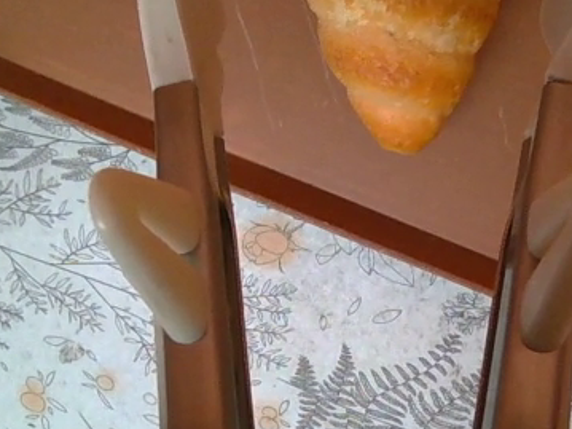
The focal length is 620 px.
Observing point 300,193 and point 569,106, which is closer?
point 569,106

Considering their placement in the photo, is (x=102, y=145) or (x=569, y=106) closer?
(x=569, y=106)

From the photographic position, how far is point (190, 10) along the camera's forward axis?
0.319ft

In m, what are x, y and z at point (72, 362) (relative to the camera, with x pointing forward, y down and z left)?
(0.288, 0.068, 0.096)

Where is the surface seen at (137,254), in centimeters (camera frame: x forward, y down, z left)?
(7.6, 0.5, 1.8)

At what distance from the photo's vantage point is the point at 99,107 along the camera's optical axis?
0.24 metres

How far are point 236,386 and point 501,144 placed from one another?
6.36 inches

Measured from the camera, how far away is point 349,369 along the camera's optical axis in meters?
0.25

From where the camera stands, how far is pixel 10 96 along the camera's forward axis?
9.61 inches

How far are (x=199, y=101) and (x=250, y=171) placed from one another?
0.14 metres

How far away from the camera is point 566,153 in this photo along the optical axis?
79 millimetres

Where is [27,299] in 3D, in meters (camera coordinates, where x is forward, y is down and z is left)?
(0.284, 0.038, 0.114)

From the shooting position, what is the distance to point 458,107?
0.21 metres

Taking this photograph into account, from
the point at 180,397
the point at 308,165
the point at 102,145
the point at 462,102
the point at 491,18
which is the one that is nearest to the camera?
the point at 180,397

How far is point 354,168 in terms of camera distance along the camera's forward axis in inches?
8.87

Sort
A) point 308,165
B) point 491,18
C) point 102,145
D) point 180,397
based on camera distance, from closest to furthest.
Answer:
point 180,397
point 491,18
point 308,165
point 102,145

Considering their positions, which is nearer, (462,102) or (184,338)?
(184,338)

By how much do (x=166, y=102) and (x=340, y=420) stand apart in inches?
7.88

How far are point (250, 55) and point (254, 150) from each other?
0.111 ft

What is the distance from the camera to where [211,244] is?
0.08m

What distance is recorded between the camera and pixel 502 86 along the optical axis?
204 mm

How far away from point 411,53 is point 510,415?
128 millimetres
